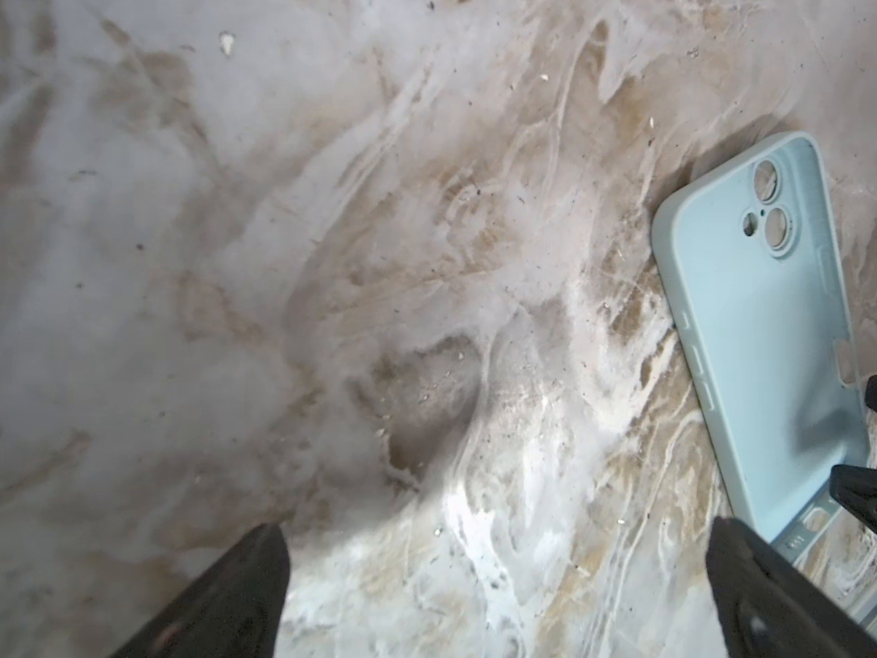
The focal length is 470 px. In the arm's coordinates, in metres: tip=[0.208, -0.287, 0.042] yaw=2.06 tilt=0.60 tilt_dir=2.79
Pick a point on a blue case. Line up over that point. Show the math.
Blue case: pixel (755, 298)
Spot straight below the gripper: (437, 481)
Offset right in the image ≈ 0.124 m
Offset up in the image ≈ 0.039 m
Image right, in the arm's axes = (cos(yaw), sin(yaw)) = (cos(2.06), sin(2.06)) = (-0.470, 0.883)
Image up, in the arm's axes = (-sin(yaw), cos(yaw)) = (-0.883, -0.470)
Move = offset right × image right + offset up × image up = 0.124 × (-0.470, 0.883) + 0.039 × (-0.883, -0.470) = (-0.093, 0.091) m
Target = tip + move = (0.208, -0.287) + (-0.093, 0.091) = (0.115, -0.196) m
Distance to move = √((-0.093)² + 0.091²) = 0.130 m
Already lined up (within 0.02 m)? 0.130 ≥ 0.02, so no
